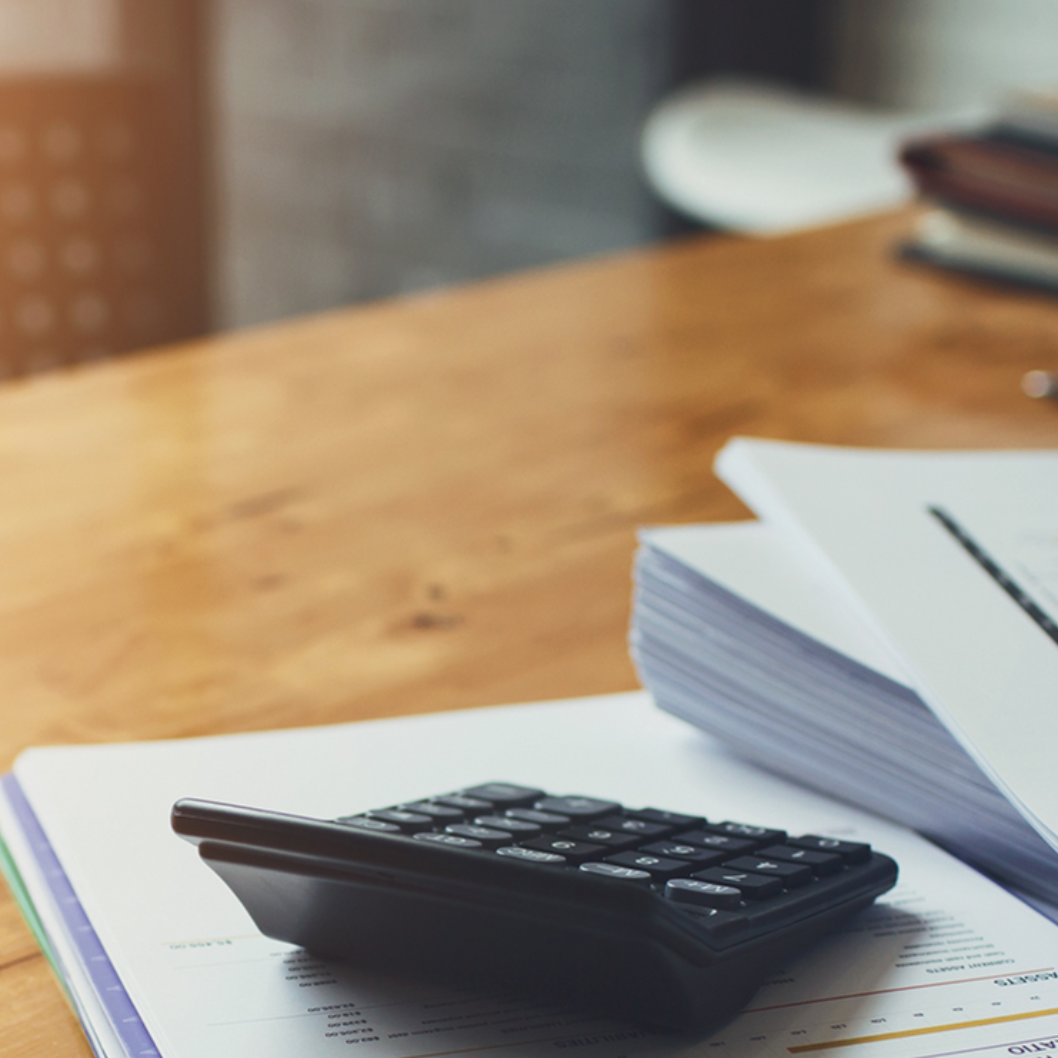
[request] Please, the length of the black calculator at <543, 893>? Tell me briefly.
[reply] I'd put the black calculator at <543, 893> at 6 inches.
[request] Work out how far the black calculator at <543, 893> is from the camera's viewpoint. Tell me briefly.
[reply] Somewhere near 20 inches.
